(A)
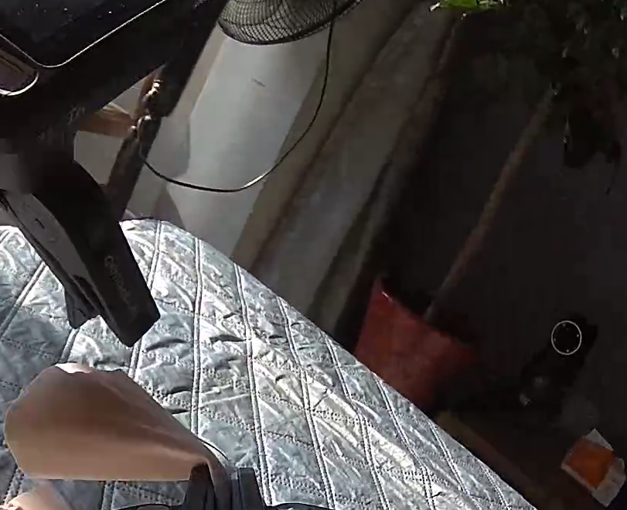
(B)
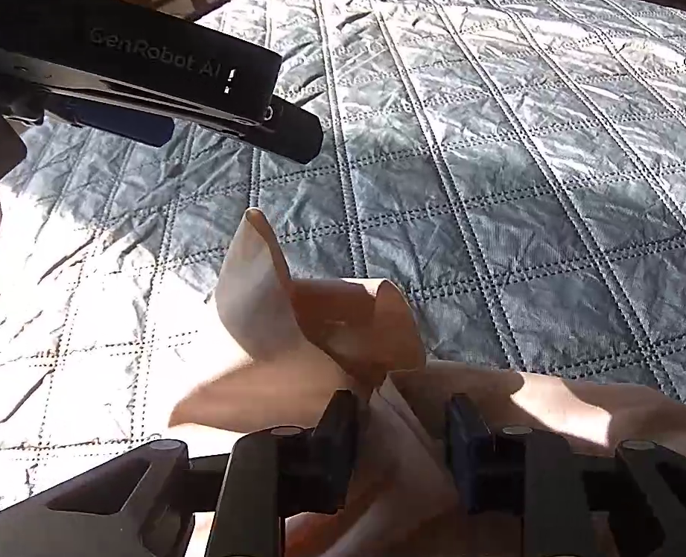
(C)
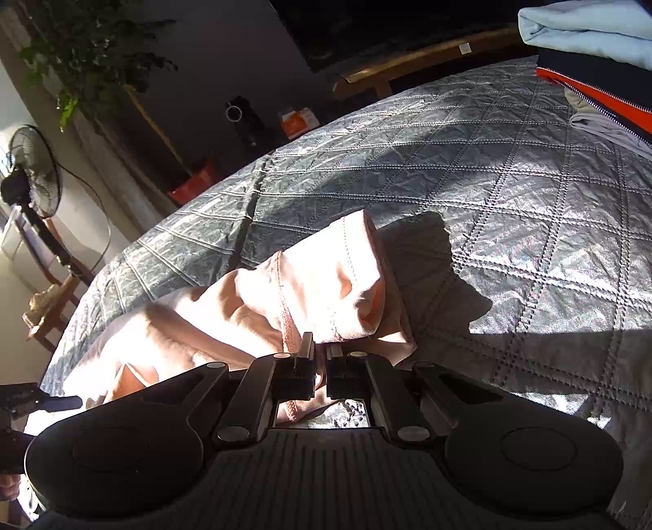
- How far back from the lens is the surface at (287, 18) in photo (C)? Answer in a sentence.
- The surface at (287, 18) in photo (C) appears at a camera distance of 74.1 cm.
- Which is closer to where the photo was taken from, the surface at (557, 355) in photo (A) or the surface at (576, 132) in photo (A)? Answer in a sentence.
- Between the surface at (557, 355) in photo (A) and the surface at (576, 132) in photo (A), the one closer to the camera is the surface at (576, 132) in photo (A).
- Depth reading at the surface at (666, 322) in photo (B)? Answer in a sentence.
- Measured from the camera, the surface at (666, 322) in photo (B) is 18.9 cm away.
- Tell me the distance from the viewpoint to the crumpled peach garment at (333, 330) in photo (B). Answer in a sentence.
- Relative to the camera, the crumpled peach garment at (333, 330) in photo (B) sits at a depth of 16.6 cm.
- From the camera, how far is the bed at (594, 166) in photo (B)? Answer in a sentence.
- In camera coordinates, the bed at (594, 166) in photo (B) has a depth of 25.7 cm.
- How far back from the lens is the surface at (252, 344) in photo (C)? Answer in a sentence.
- The range from the camera to the surface at (252, 344) in photo (C) is 16.4 cm.
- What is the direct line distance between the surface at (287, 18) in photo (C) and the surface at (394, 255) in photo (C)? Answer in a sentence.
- The surface at (287, 18) in photo (C) and the surface at (394, 255) in photo (C) sit about 100.5 cm from each other.
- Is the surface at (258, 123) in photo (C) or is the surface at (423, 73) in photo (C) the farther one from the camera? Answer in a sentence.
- Between the surface at (258, 123) in photo (C) and the surface at (423, 73) in photo (C), the object deeper in the scene is the surface at (258, 123) in photo (C).
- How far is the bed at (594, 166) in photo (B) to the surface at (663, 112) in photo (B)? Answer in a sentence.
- Taking depth into account, the bed at (594, 166) in photo (B) and the surface at (663, 112) in photo (B) are 7.8 cm apart.
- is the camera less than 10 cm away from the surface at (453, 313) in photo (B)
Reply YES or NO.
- NO
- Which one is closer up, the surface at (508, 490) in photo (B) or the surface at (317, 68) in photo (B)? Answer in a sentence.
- Between the surface at (508, 490) in photo (B) and the surface at (317, 68) in photo (B), the lens is nearest to the surface at (508, 490) in photo (B).
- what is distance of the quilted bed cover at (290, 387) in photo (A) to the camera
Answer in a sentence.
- The quilted bed cover at (290, 387) in photo (A) is at a depth of 48.6 cm.
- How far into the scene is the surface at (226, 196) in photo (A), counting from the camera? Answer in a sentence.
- The surface at (226, 196) in photo (A) lies at roughly 120.6 cm from the camera.
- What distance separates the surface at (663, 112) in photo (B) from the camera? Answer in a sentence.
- The surface at (663, 112) in photo (B) is at a depth of 28.0 cm.
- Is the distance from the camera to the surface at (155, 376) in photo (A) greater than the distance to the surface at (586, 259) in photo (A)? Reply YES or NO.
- NO
